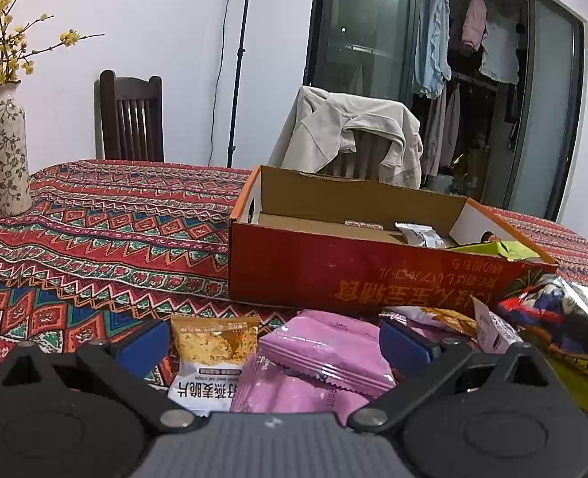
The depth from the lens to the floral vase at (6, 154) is 31.0cm.
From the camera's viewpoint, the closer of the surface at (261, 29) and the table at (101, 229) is the table at (101, 229).
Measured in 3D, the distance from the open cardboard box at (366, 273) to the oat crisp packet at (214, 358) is 13.4cm.
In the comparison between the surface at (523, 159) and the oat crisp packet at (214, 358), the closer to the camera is the oat crisp packet at (214, 358).
